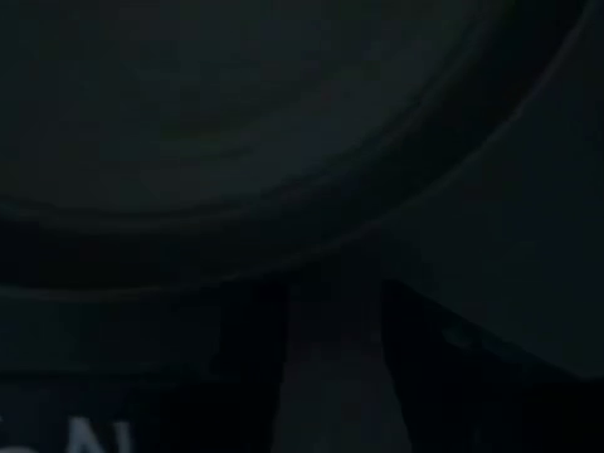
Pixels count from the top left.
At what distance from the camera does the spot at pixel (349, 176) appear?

About 12.1 cm.

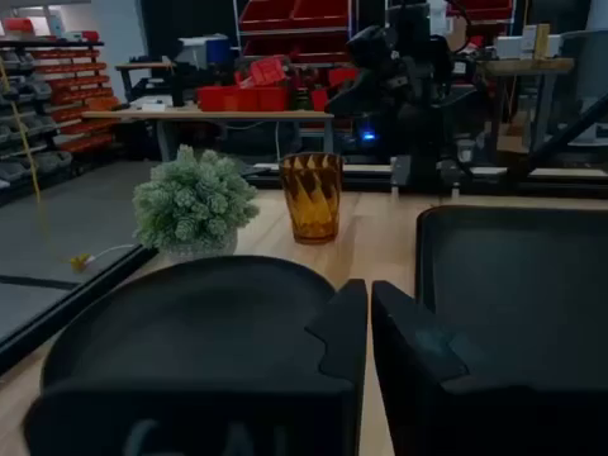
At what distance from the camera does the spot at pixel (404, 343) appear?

About 7.6 cm.

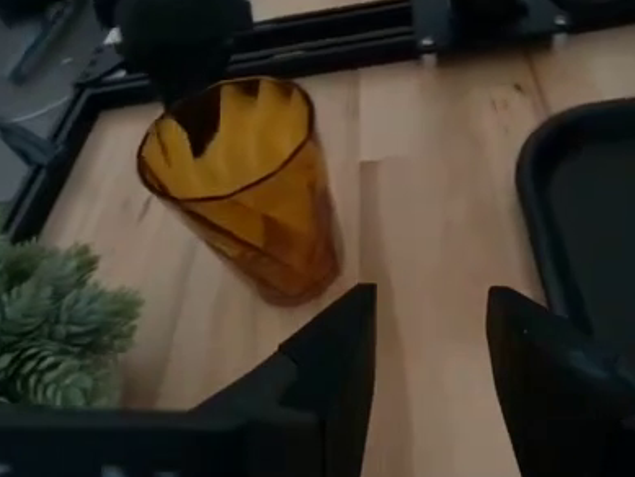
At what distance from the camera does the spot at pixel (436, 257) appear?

About 31.8 cm.

